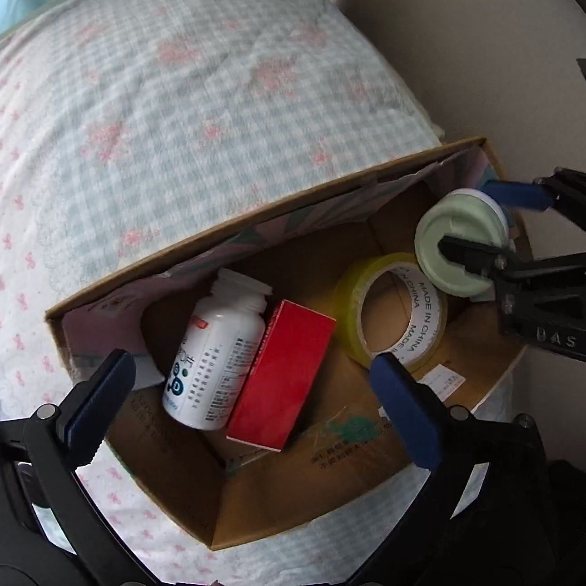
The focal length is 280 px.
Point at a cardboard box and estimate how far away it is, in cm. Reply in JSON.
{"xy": [181, 264], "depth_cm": 12.5}
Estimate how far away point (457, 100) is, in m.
0.321
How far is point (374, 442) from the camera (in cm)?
15.0
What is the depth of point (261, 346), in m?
0.177
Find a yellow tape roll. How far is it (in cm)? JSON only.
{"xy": [390, 309], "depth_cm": 22.7}
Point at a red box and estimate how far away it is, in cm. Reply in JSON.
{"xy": [281, 373], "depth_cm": 17.3}
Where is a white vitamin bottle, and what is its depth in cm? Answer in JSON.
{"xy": [216, 359], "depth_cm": 16.2}
